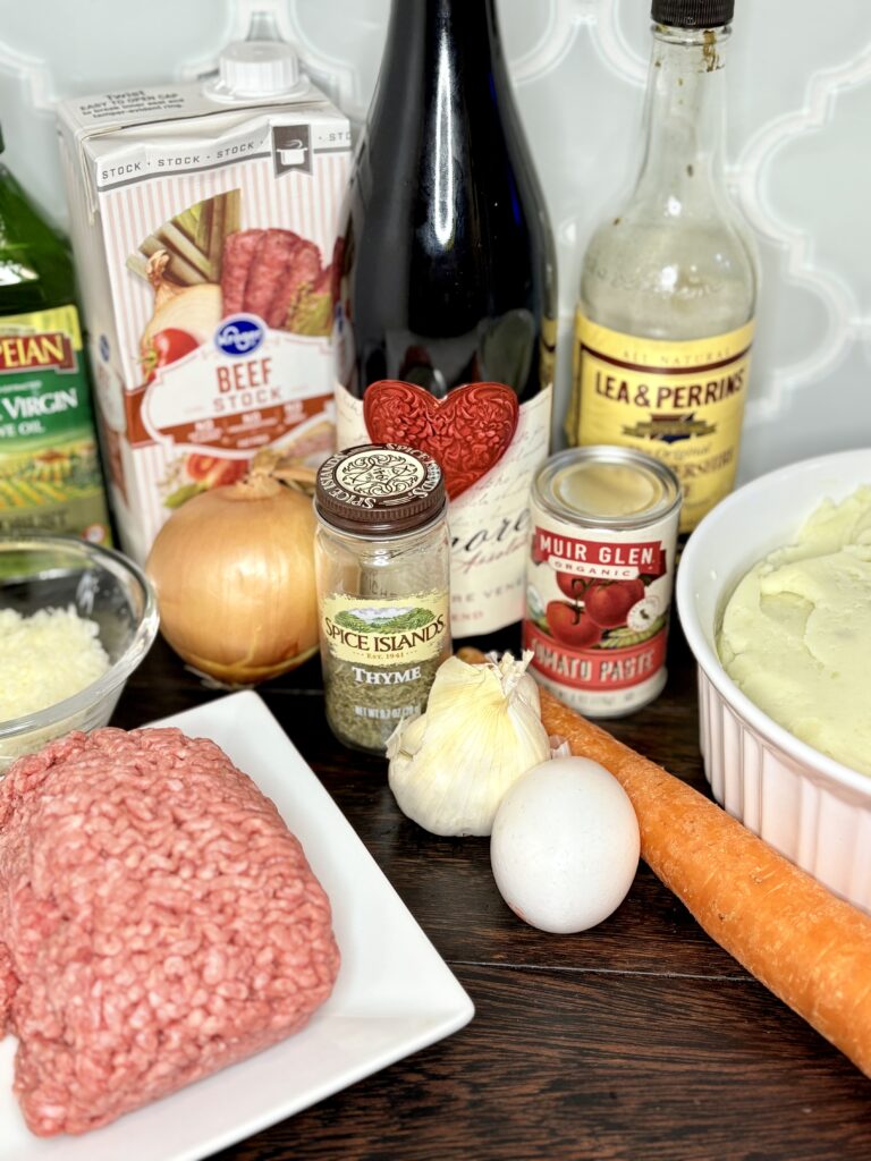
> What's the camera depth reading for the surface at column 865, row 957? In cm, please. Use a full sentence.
In this image, the depth of the surface at column 865, row 957 is roughly 61.6cm.
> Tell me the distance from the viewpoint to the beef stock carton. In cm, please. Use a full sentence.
From the lens, the beef stock carton is about 72.5cm away.
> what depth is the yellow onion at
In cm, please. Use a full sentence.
The yellow onion sits 72.3cm from the camera.
